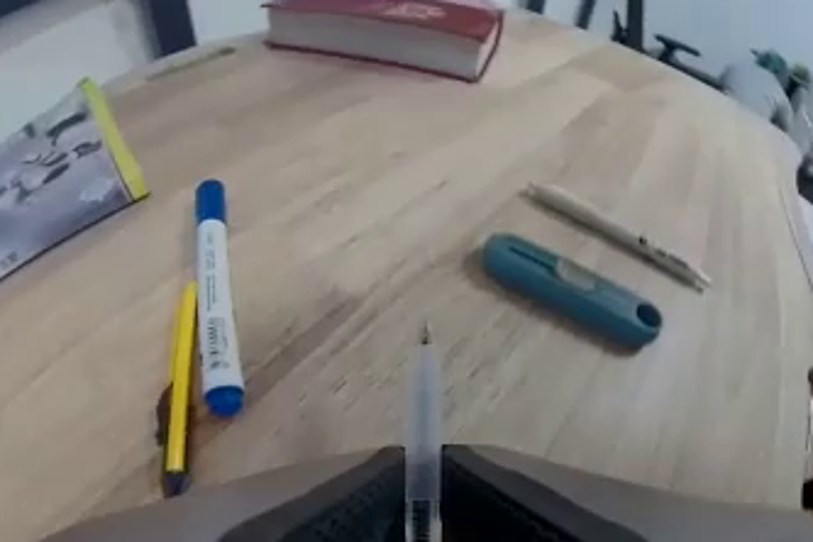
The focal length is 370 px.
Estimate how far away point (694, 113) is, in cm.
44.6
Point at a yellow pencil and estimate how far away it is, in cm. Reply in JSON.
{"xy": [179, 379], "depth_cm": 13.6}
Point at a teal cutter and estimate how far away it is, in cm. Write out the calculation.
Pixel: (570, 294)
Opposite edges: (482, 249), (655, 336)
Span in pixels = √((655 − 482)² + (336 − 249)²) = 194 px
Real span ≈ 10.5 cm
Depth = focal length × real span / span in pixels = 370 × 10.5 / 194 = 20.0 cm
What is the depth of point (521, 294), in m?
0.199
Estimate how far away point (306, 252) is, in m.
0.203
